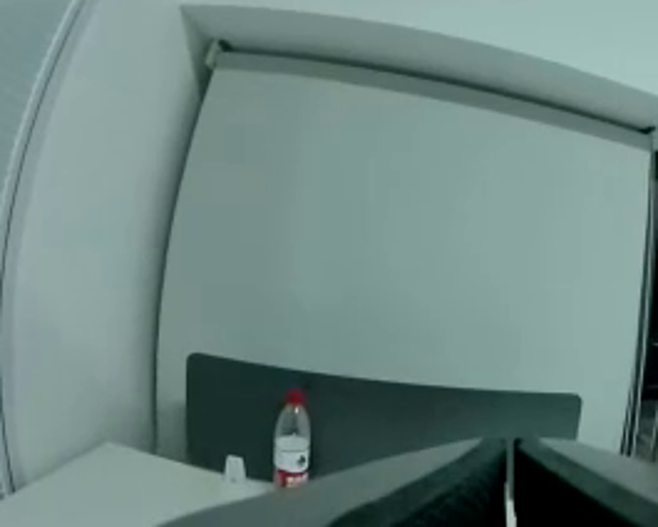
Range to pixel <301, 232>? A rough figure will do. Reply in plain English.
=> 94 centimetres.
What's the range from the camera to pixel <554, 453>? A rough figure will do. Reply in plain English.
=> Approximately 8 centimetres.
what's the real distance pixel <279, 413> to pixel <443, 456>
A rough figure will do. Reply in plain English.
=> It's about 70 centimetres.
